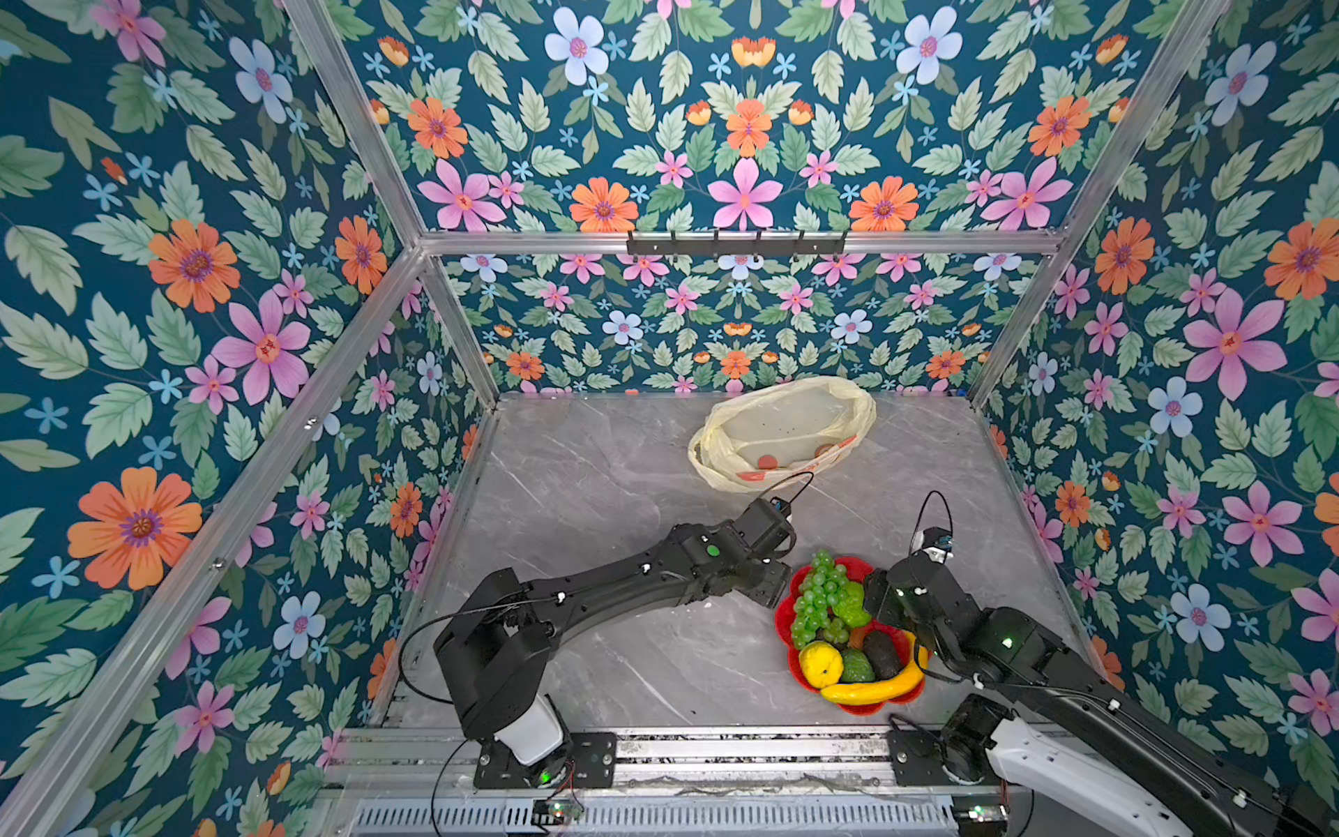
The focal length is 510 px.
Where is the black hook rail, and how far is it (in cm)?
(715, 246), 94.2 cm
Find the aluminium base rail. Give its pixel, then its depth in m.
(755, 762), 0.766 m
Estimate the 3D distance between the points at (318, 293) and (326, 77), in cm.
31.0
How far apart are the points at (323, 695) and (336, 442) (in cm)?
37.3
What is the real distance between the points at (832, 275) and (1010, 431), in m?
0.55
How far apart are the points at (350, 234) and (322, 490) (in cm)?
40.0
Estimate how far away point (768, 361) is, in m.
1.20
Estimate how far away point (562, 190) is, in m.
0.89
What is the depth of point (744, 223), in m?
0.94
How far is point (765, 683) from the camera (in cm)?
82.9
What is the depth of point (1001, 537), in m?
1.00
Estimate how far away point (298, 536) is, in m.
0.71
